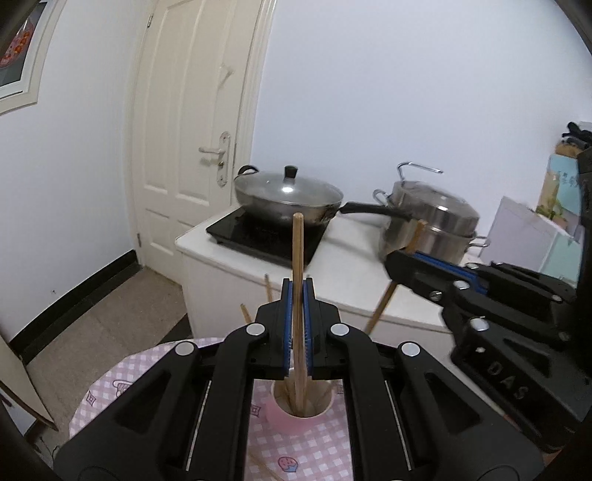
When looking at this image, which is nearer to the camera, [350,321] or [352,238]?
[350,321]

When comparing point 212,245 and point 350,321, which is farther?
point 212,245

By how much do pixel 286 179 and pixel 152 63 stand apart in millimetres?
1167

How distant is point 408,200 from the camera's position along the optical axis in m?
0.525

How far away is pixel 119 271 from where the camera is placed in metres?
1.316

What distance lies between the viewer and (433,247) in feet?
1.608

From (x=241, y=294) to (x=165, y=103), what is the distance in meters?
1.082

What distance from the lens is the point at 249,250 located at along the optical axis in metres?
0.531

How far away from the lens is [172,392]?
0.145 feet

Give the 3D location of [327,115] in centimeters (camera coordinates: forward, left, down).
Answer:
(77.4, -10.9, -41.7)

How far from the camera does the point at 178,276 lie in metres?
1.384

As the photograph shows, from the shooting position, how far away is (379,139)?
752mm

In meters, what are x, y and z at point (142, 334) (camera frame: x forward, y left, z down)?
(0.972, 0.880, 0.601)

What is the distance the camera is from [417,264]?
0.350 ft

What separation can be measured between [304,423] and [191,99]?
122.5cm

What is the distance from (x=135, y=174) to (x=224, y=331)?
47.33 inches

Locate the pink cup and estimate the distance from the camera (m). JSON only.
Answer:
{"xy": [292, 418], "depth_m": 0.196}

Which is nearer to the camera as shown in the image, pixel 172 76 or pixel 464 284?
pixel 464 284
